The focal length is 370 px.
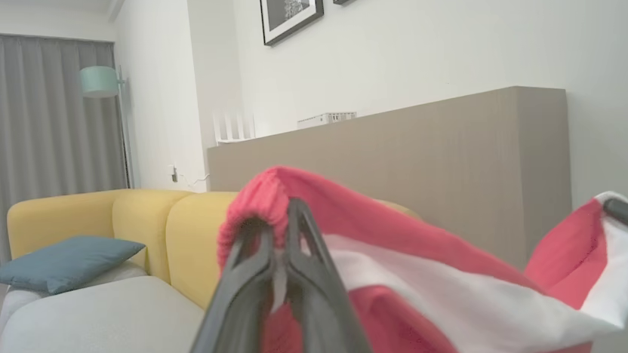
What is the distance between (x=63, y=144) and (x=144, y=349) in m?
3.016

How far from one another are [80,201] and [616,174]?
9.305ft

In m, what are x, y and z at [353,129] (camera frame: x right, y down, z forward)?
(0.110, -0.134, 1.064)

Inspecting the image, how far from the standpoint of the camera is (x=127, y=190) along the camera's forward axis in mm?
2574

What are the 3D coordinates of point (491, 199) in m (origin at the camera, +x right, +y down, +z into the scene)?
(0.360, 0.047, 0.792)

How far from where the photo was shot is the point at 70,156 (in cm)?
314.1

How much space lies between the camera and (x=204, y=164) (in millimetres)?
1913

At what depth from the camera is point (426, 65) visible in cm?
115.7

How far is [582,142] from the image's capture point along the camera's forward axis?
87.5 cm

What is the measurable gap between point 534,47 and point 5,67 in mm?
3741

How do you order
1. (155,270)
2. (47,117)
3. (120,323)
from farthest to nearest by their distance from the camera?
1. (47,117)
2. (155,270)
3. (120,323)

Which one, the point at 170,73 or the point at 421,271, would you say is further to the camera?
the point at 170,73

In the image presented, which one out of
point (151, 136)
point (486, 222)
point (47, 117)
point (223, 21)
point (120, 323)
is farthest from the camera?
point (47, 117)

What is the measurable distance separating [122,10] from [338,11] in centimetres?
248.3

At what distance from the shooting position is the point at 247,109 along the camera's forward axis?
6.681 feet

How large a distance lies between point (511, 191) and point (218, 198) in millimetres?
911

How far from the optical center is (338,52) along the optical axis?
1.444m

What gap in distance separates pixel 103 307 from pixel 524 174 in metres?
1.224

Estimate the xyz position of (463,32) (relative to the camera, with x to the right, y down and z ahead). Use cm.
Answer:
(40.9, -39.8, 105.8)

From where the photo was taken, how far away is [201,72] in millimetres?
1911

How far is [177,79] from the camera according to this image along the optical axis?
2.092 m

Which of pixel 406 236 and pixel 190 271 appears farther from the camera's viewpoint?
pixel 190 271

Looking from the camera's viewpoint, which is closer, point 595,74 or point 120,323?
point 595,74
